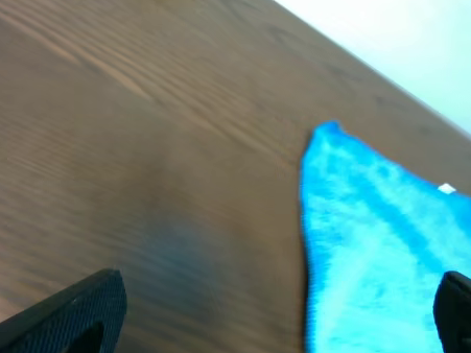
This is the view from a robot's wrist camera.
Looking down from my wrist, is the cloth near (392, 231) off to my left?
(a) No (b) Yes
a
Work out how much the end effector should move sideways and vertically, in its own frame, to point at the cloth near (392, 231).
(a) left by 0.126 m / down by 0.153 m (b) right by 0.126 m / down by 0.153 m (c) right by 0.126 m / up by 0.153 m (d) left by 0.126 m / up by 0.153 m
b
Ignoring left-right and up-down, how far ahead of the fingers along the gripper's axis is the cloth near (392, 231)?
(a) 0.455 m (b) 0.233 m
b
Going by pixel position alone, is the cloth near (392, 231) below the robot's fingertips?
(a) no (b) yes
a
